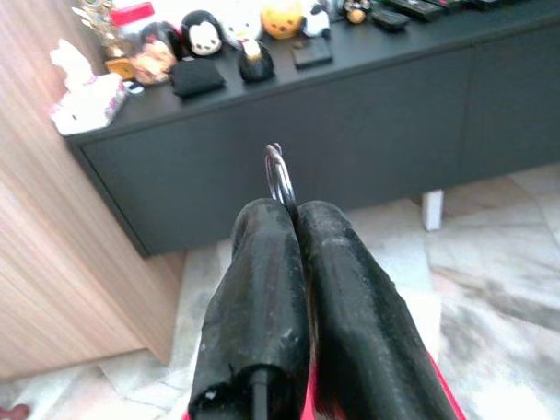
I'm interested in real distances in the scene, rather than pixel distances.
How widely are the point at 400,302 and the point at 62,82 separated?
2.984 feet

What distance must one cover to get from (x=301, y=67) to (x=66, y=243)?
56.6cm

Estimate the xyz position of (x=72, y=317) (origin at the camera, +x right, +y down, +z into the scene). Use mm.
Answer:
(-455, 235, 801)

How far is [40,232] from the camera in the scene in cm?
65.0

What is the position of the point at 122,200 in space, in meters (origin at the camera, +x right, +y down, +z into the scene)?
(-0.358, -0.022, 0.832)

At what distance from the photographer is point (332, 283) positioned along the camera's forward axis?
0.204 feet

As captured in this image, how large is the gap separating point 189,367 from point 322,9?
3.085 feet

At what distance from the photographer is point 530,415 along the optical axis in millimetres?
705

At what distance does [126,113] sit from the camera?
2.528ft

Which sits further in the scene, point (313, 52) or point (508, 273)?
point (508, 273)

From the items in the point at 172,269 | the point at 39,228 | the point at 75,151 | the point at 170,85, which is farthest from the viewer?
the point at 172,269

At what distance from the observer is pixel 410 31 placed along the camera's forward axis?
0.766 metres

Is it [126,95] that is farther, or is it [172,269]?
[172,269]

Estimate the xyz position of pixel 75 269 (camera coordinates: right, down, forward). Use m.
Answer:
(-0.399, 0.116, 0.715)

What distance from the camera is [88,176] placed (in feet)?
2.575

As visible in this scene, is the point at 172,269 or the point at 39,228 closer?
the point at 39,228

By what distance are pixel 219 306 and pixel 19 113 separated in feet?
2.448

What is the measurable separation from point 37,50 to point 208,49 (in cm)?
37.9

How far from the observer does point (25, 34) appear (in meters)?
0.697

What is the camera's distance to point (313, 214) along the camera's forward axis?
0.085 m

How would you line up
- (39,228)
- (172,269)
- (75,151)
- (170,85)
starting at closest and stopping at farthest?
1. (39,228)
2. (75,151)
3. (170,85)
4. (172,269)

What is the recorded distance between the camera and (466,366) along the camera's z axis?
2.610 feet

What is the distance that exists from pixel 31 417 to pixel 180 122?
82.9cm
